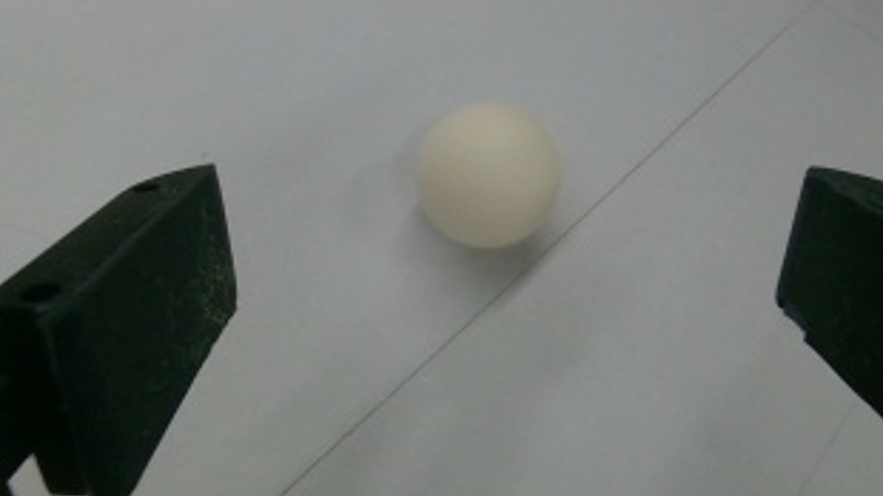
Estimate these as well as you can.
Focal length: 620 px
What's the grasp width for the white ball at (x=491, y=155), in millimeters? 37 millimeters
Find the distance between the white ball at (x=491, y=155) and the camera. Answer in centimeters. 15.5 centimeters
